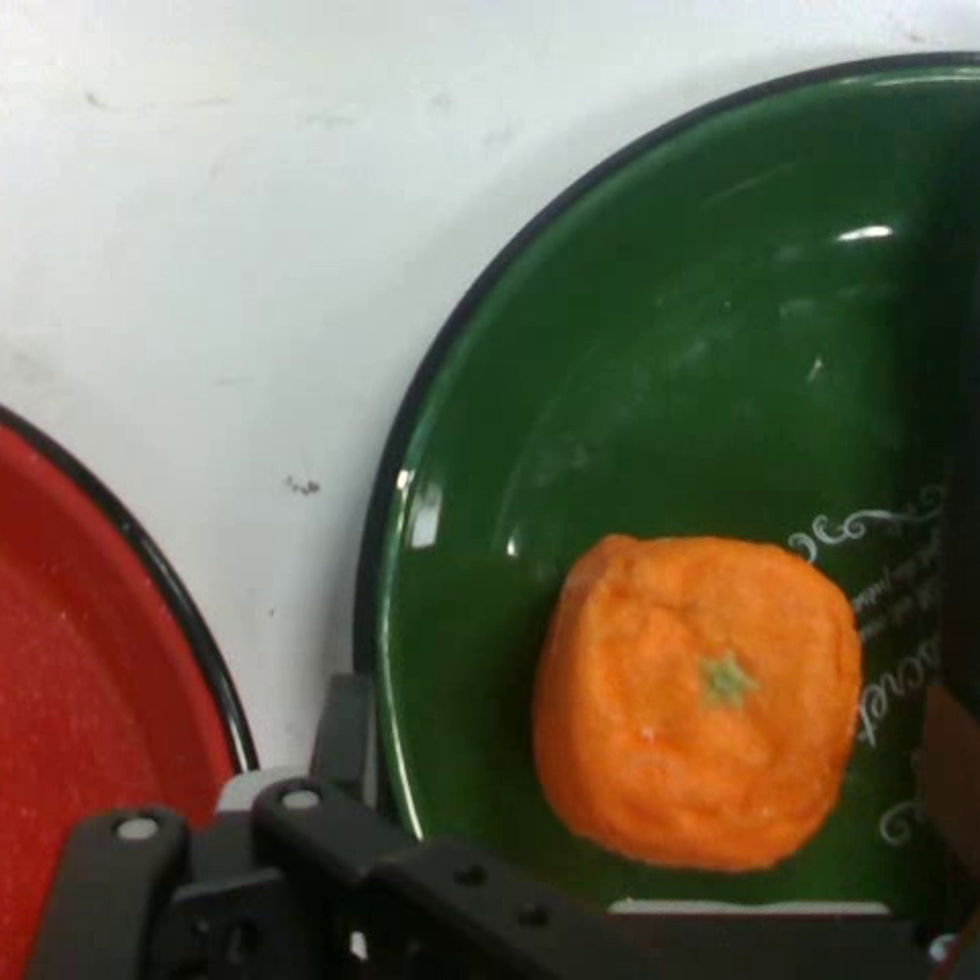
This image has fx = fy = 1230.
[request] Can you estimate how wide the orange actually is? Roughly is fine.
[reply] Approximately 0.05 metres
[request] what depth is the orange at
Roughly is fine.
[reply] Approximately 0.20 metres
